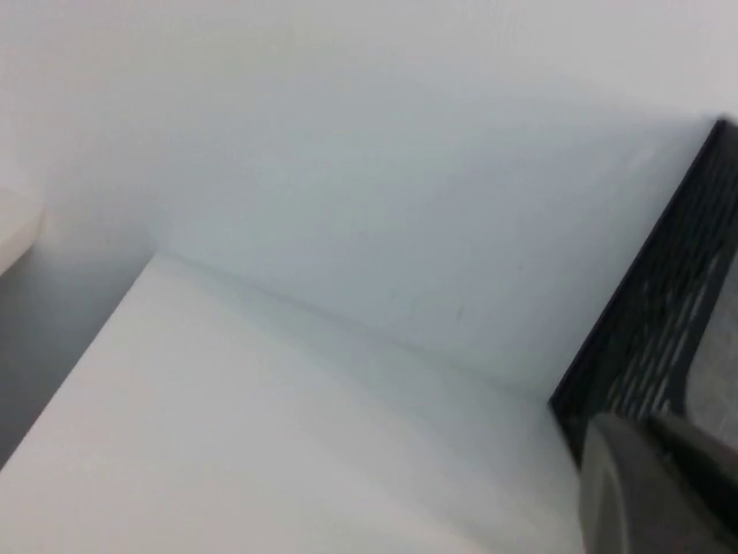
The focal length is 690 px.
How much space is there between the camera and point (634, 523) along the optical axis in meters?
0.08

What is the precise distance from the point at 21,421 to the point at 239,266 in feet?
0.90

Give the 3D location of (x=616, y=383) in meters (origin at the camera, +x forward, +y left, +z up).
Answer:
(0.578, -0.208, -0.081)

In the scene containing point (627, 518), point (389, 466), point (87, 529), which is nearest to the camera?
point (627, 518)

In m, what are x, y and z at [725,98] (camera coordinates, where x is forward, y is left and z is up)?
(0.551, -0.283, 0.147)

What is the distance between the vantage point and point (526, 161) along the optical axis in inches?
22.74

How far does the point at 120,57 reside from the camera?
53.6cm

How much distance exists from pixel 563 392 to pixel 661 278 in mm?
142

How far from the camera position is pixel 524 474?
53.0cm

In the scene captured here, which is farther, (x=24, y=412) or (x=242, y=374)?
(x=24, y=412)

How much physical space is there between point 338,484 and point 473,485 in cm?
11.2

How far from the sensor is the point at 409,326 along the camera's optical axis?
2.112ft

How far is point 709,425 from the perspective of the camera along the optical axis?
1.611ft

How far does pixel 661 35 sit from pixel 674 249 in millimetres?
167

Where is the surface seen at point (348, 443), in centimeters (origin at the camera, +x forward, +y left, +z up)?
(47.0, 1.1, -10.6)

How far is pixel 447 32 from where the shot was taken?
0.53m

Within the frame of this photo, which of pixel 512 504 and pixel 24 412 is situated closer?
pixel 512 504

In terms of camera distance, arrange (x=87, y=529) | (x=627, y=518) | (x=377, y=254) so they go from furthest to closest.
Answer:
1. (x=377, y=254)
2. (x=87, y=529)
3. (x=627, y=518)

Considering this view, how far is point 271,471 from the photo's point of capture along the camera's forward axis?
0.41 m

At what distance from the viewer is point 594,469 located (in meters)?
0.11

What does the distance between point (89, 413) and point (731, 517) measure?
370 millimetres

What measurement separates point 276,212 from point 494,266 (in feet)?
0.65
